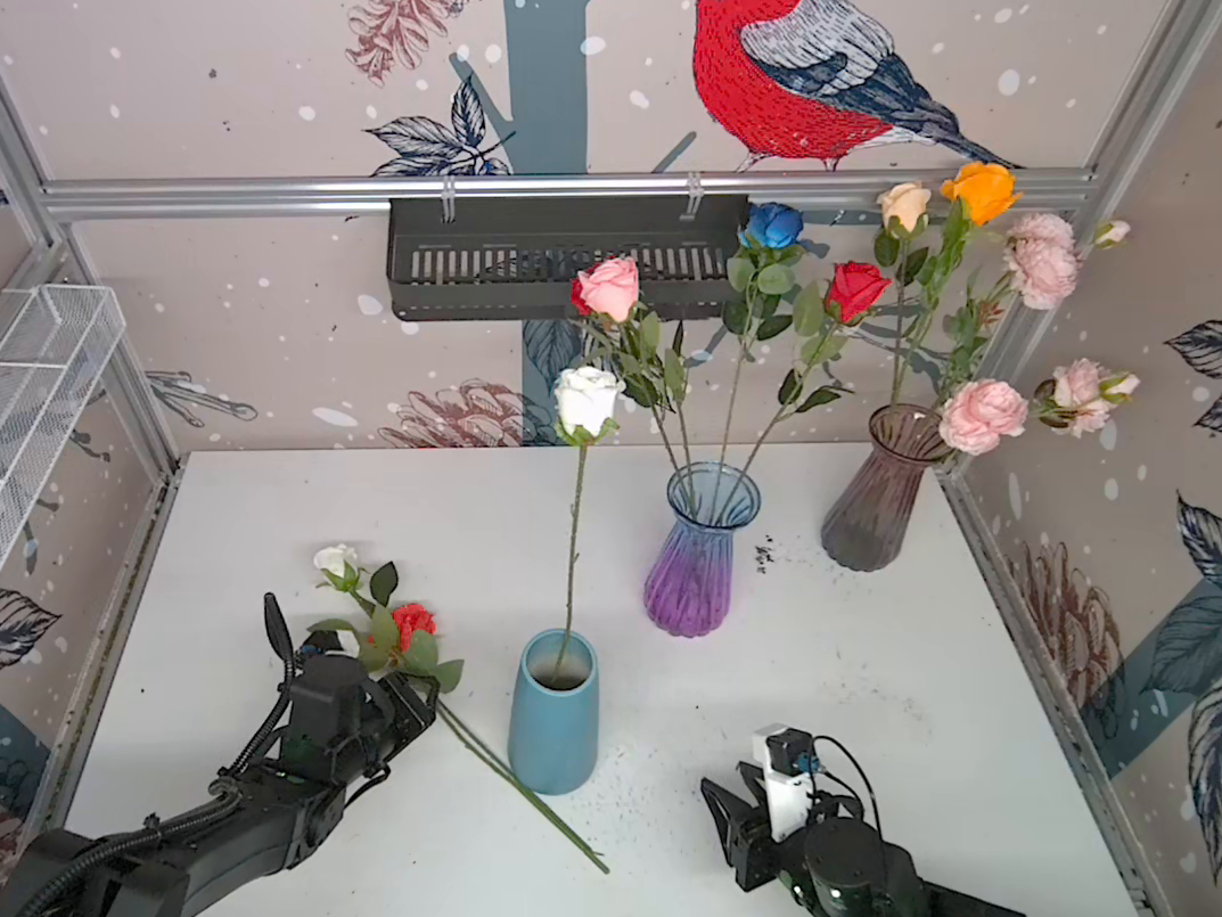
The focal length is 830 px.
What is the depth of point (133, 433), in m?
1.223
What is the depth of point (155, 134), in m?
0.933
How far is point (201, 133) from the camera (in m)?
0.926
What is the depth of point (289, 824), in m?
0.627
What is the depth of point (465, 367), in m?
1.199
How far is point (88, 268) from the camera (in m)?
1.043
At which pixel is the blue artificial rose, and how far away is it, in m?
(765, 267), 0.854 m
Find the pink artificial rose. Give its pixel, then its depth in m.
(656, 378), 0.867 m
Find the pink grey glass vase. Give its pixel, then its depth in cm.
(866, 525), 107.2 cm
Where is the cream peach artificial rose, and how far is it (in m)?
(905, 205), 0.901 m
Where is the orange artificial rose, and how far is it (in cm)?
(985, 191), 88.5 cm
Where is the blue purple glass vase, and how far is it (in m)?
(690, 578), 1.098 m
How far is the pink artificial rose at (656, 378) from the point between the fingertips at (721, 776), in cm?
40.7
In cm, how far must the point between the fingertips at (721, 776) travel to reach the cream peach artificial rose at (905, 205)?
64.1
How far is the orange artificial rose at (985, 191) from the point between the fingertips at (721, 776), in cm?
67.7
